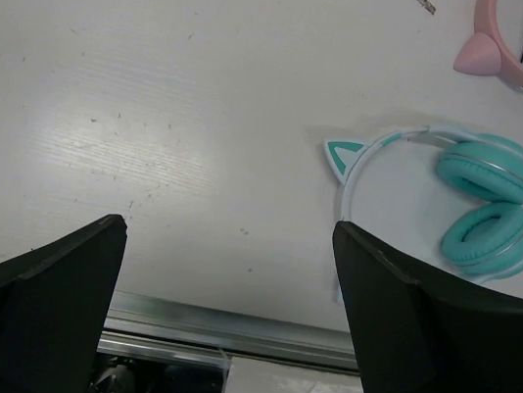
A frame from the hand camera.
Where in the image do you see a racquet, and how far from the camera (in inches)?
There isn't a racquet in this view.
